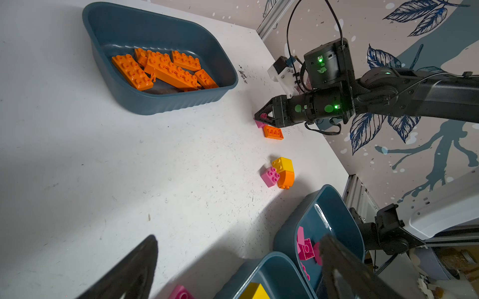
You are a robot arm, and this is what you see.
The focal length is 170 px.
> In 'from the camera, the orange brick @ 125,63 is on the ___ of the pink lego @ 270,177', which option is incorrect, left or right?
Right.
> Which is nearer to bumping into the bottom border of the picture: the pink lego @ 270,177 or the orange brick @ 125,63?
The pink lego.
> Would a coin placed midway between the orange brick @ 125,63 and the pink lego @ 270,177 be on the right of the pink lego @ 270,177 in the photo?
No.
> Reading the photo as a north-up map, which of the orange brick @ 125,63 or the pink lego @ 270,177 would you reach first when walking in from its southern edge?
The pink lego.
